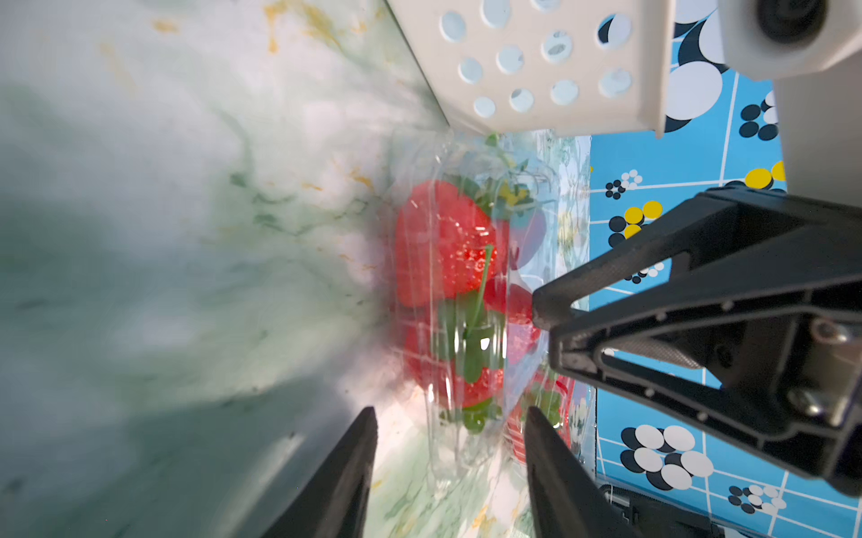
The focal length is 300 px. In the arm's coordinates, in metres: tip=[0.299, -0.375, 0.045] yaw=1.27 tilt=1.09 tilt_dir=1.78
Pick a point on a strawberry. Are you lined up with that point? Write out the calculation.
Strawberry: pixel (444, 230)
Going straight down, the gripper lands at: (376, 400)
Error right in the image ≈ 0.004 m
Error up in the image ≈ 0.057 m
Image right, in the arm's axes = (cos(yaw), sin(yaw)) = (cos(1.27), sin(1.27)) = (0.296, 0.955)
Image up, in the arm's axes = (-sin(yaw), cos(yaw)) = (-0.955, 0.296)
Move = error right × image right + error up × image up = 0.004 × (0.296, 0.955) + 0.057 × (-0.955, 0.296) = (-0.053, 0.021) m
Target = tip + move = (0.299, -0.375) + (-0.053, 0.021) = (0.246, -0.354) m
Length of the move = √((-0.053)² + 0.021²) = 0.057 m
Lined up (within 0.02 m)? 0.057 ≥ 0.02, so no
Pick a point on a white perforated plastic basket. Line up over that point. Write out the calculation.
White perforated plastic basket: pixel (519, 64)
Going straight down, the gripper lands at: (376, 400)
Error right in the image ≈ 0.025 m
Error up in the image ≈ 0.112 m
Image right, in the arm's axes = (cos(yaw), sin(yaw)) = (cos(1.27), sin(1.27)) = (0.296, 0.955)
Image up, in the arm's axes = (-sin(yaw), cos(yaw)) = (-0.955, 0.296)
Move = error right × image right + error up × image up = 0.025 × (0.296, 0.955) + 0.112 × (-0.955, 0.296) = (-0.100, 0.057) m
Target = tip + move = (0.299, -0.375) + (-0.100, 0.057) = (0.199, -0.318) m
Length of the move = √((-0.100)² + 0.057²) = 0.115 m
Lined up before moving (within 0.02 m)? 0.115 ≥ 0.02, so no
